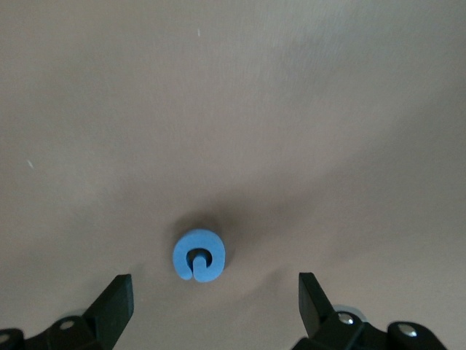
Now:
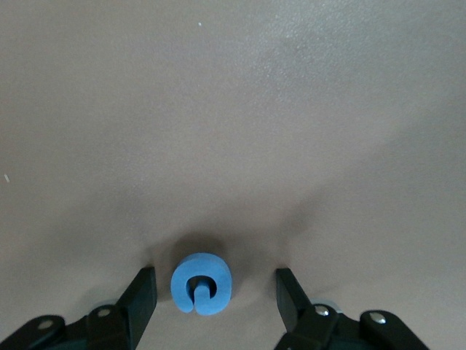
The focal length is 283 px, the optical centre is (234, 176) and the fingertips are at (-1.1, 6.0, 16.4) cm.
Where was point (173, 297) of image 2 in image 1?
[175, 266]
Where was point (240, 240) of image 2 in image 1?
[235, 218]
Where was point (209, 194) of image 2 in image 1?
[206, 179]
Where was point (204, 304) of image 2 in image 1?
[202, 272]
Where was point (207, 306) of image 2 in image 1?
[204, 274]
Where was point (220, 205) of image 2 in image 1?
[216, 189]
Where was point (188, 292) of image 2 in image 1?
[187, 262]
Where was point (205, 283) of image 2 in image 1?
[202, 255]
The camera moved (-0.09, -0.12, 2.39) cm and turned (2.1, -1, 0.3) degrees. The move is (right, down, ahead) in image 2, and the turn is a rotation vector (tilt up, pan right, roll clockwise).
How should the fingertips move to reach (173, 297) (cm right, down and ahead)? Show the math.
Same point in image 1: (175, 266)
Lens distortion: small
Without the rotation = (175, 266) rotated by (-2.1, 1, -0.3) degrees = (180, 278)
Disparity in y = 278 − 297 = -19 px
Pixels from centre = 278 − 176 = 102 px
Depth = (focal length × move down − pixels from centre × move ahead) ÷ disparity = (283 × (-0.12) − 102 × 2.39) ÷ (-19) = (-33.96 − 243.78) ÷ (-19) = -277.74 ÷ (-19) = 14.6 cm
Right of the camera = (x − centre x) × depth ÷ focal length = (173 − 234) × 14.6 ÷ 283 = -3.1 cm
Down from the camera = (y − centre y) × depth ÷ focal length = (297 − 176) × 14.6 ÷ 283 = 6.2 cm
From the fingertips = (right, down, depth) − fingertips = (-3.1, 6.2, 14.6) − (-1.1, 6.0, 16.4) = (-2.0, 0.2, -1.8) cm
Is that point where the fingertips would close? maybe
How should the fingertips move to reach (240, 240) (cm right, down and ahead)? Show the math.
Same point in image 1: (235, 218)
Lens distortion: small, but the shift is too small to rely on once the turn is undone
Depth by eye ≈ 14.7 cm
Right of the camera = (x − centre x) × depth ÷ focal length = (240 − 234) × 14.7 ÷ 283 = 0.3 cm
Down from the camera = (y − centre y) × depth ÷ focal length = (240 − 176) × 14.7 ÷ 283 = 3.3 cm
From the fingertips = (right, down, depth) − fingertips = (0.3, 3.3, 14.7) − (-1.1, 6.0, 16.4) = (1.4, -2.7, -1.7) cm
Is that point where the fingertips would close? no
